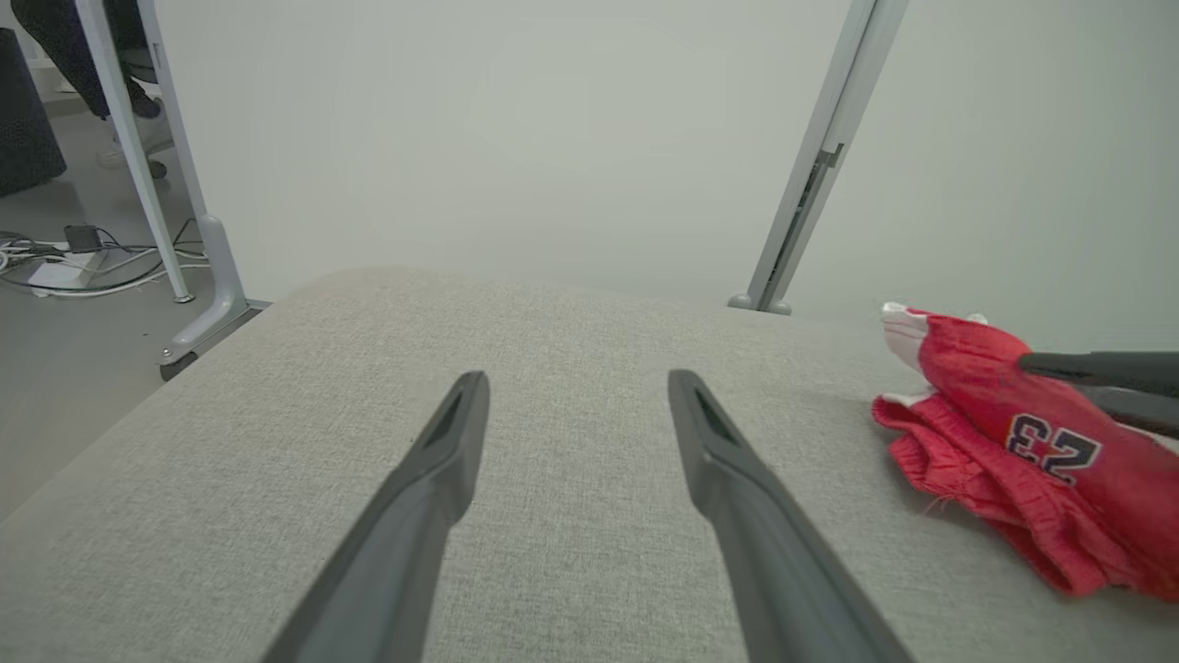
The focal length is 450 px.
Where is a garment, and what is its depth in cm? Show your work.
Position in the image: (1012, 460)
Endpoints: (983, 520), (1076, 388)
Apparent span = sqrt((1076 - 983)^2 + (520 - 388)^2) = 161 px
Actual span: about 7.8 cm
Distance = focal length * actual span / apparent span = 450 * 7.8 / 161 = 21.8 cm
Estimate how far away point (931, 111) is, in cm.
63.0
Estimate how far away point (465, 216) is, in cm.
72.9
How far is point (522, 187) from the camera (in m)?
0.702
